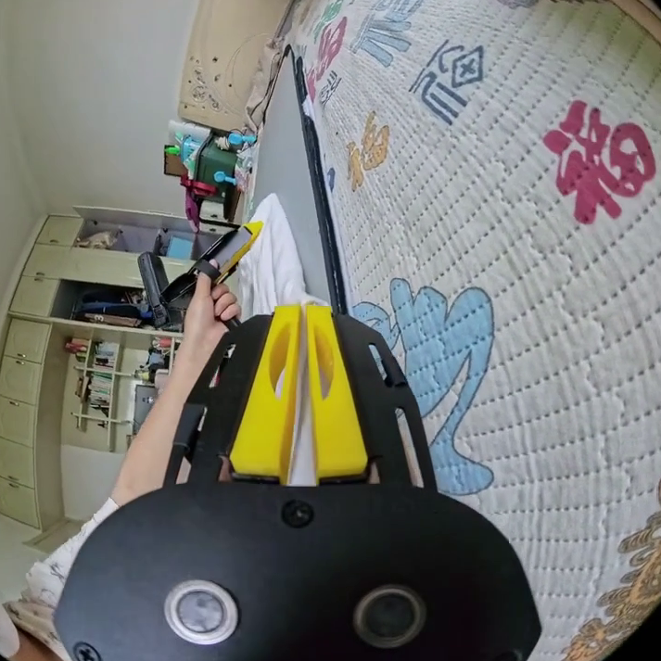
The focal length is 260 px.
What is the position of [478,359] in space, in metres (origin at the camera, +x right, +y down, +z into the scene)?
(0.095, 0.019, 0.154)

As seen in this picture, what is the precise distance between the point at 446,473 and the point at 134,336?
3685mm

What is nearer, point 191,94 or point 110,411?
point 191,94

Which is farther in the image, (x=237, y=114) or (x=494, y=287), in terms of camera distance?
(x=237, y=114)

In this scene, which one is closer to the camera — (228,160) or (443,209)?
(443,209)

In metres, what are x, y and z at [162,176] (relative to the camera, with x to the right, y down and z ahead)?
(-2.000, -1.851, 2.397)

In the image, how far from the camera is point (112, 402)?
2624mm

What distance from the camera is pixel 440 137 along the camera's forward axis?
173 millimetres

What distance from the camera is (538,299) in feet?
0.386

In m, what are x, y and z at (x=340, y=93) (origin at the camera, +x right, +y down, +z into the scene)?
(0.028, -0.399, 0.333)

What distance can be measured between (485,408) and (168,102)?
10.305 ft

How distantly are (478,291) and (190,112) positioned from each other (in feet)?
9.968

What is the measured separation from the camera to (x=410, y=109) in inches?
7.83

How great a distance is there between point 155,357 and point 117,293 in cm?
103.6

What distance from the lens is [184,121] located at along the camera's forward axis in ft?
6.213

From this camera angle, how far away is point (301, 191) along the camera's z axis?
0.411m

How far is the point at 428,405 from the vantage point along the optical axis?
0.614 ft

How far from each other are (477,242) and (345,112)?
32.9 centimetres

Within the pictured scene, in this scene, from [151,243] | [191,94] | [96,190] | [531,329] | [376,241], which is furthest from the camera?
[151,243]

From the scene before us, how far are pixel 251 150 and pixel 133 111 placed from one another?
155.1 cm

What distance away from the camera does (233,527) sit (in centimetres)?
4.2

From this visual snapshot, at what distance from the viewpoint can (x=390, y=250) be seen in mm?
237

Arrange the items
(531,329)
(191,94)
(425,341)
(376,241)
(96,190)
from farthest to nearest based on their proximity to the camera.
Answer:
(96,190)
(191,94)
(376,241)
(425,341)
(531,329)
